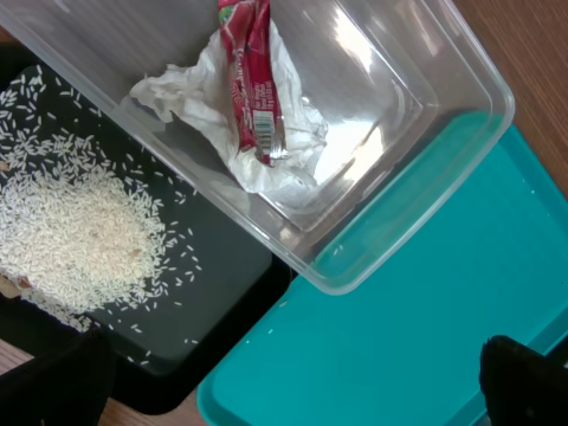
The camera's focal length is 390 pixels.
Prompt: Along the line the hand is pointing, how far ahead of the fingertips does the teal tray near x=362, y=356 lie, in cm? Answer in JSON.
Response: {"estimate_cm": 23.2}

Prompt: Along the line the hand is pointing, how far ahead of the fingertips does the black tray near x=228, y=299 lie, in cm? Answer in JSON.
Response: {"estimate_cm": 21.8}

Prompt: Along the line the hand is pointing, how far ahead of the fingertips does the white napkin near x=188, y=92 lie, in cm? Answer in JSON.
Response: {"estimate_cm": 20.3}

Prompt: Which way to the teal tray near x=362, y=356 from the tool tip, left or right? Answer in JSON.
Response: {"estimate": "right"}

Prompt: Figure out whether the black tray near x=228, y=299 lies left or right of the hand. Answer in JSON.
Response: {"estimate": "left"}

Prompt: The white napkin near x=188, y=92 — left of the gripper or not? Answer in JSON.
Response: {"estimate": true}

